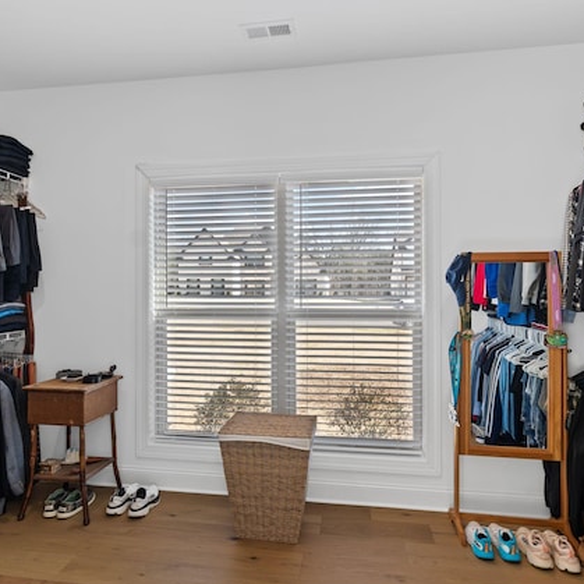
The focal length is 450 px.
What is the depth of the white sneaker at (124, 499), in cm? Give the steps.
Edge pixels: (129, 483), (112, 515)
True size across the view ≈ 22.1 cm
Size in the image = √((129 - 112)² + (515 - 483)²) = 36 px
Distance from the camera = focal length × true size / size in the image = 450 × 22.1 / 36 = 276.2 cm
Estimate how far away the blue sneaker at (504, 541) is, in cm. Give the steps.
Edge pixels: (496, 523), (510, 563)
True size across the view ≈ 20.7 cm
Size in the image = √((510 - 496)² + (563 - 523)²) = 42 px
Distance from the camera = focal length × true size / size in the image = 450 × 20.7 / 42 = 221.8 cm
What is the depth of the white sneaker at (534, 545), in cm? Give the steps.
Edge pixels: (521, 526), (547, 570)
True size across the view ≈ 24.6 cm
Size in the image = √((547 - 521)² + (570 - 526)²) = 51 px
Distance from the camera = focal length × true size / size in the image = 450 × 24.6 / 51 = 217.1 cm
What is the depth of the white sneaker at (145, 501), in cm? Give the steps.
Edge pixels: (152, 484), (137, 518)
True size across the view ≈ 22.3 cm
Size in the image = √((152 - 137)² + (518 - 484)²) = 37 px
Distance from the camera = focal length × true size / size in the image = 450 × 22.3 / 37 = 271.2 cm
